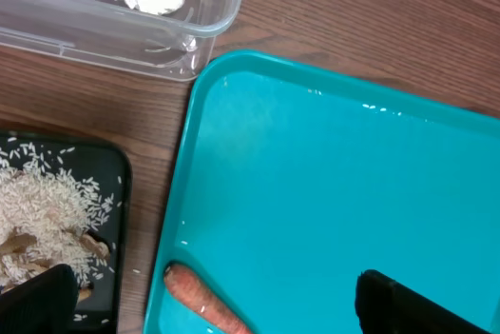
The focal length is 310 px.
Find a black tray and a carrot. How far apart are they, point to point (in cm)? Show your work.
Black tray: at (97, 161), depth ≈ 25.9 cm
Carrot: at (188, 289), depth ≈ 26.3 cm
Gap in the image plane ≈ 13.3 cm
Depth gap = 26.3 - 25.9 = 0.4 cm
Straight-line distance = √(gap in the image plane² + depth gap²) = √(13.3² + 0.4²) = 13.3 cm
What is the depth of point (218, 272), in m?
0.29
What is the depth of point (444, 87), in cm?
31.2
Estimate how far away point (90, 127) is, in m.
0.26
